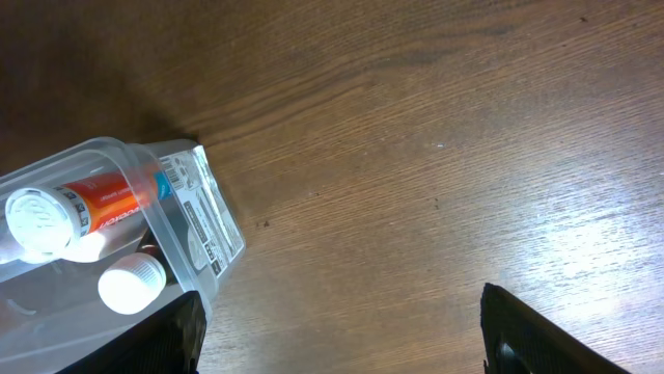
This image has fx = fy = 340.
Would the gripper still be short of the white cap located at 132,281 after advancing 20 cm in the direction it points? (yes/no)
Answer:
No
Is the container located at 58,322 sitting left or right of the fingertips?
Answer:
Left
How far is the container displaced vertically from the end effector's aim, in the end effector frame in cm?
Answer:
Down by 21.1 cm
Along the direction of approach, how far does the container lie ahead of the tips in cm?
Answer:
About 19.1 cm
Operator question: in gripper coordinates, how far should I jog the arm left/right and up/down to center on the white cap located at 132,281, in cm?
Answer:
Left by 10.8 cm, then down by 5.2 cm
